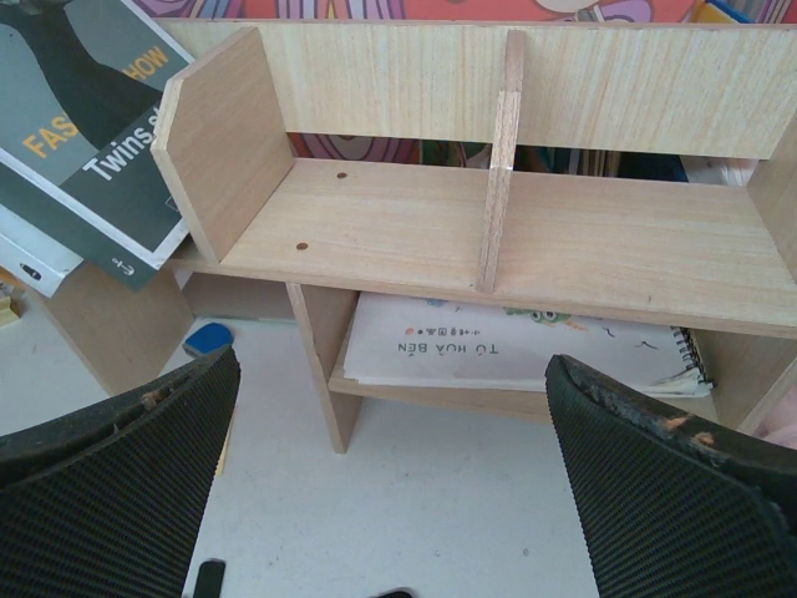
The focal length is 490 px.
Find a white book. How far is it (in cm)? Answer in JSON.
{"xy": [31, 256], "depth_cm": 29.2}
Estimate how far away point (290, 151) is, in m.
0.423
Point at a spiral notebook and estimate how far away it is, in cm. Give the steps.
Pixel: (407, 341)
Endpoints: (350, 336), (703, 372)
Size in the image = √((703 − 350)² + (372 − 336)²) = 355 px
Real size ≈ 28.6 cm
Depth = focal length × real size ÷ size in the image = 490 × 28.6 ÷ 355 = 39.5 cm
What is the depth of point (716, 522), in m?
0.072
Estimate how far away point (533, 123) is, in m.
0.360
